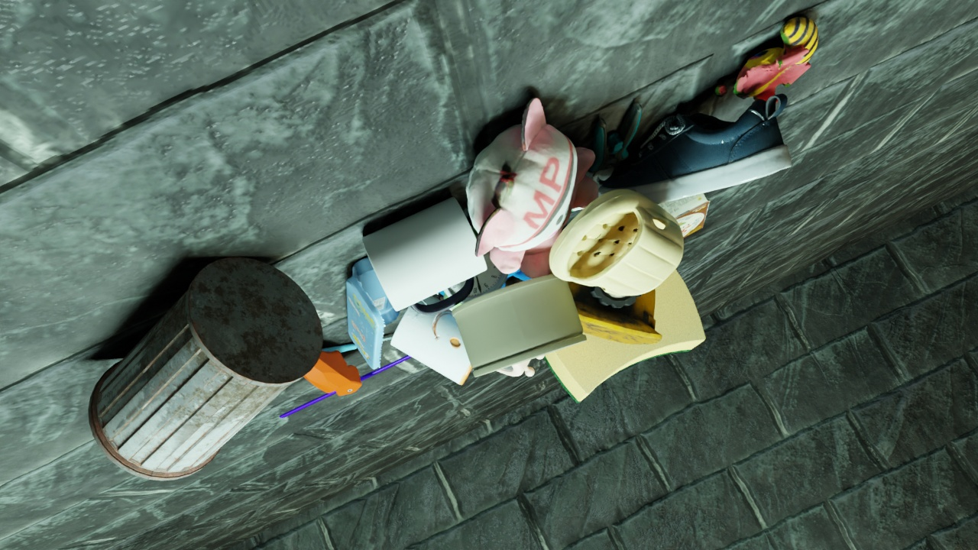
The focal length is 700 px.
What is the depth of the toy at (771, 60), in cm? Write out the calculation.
Opposite edges: (814, 20), (738, 96)
Actual size parallel to the image plane ≈ 10.6 cm
Size in the image = √((814 − 738)² + (96 − 20)²) = 107 px
Distance from the camera = focal length × actual size ÷ size in the image = 700 × 10.6 ÷ 107 = 69.3 cm
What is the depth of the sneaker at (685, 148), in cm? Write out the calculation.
Opposite edges: (600, 184), (787, 146)
Actual size parallel to the image plane ≈ 20.5 cm
Size in the image = √((787 − 600)² + (184 − 146)²) = 191 px
Distance from the camera = focal length × actual size ÷ size in the image = 700 × 20.5 ÷ 191 = 75.1 cm
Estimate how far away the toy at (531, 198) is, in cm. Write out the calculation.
Opposite edges: (556, 129), (477, 256)
Actual size parallel to the image plane ≈ 14.0 cm
Size in the image = √((556 − 477)² + (256 − 129)²) = 150 px
Distance from the camera = focal length × actual size ÷ size in the image = 700 × 14.0 ÷ 150 = 65.3 cm
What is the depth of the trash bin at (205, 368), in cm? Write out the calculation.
Opposite edges: (294, 281), (114, 461)
Actual size parallel to the image plane ≈ 23.1 cm
Size in the image = √((294 − 114)² + (461 − 281)²) = 255 px
Distance from the camera = focal length × actual size ÷ size in the image = 700 × 23.1 ÷ 255 = 63.4 cm
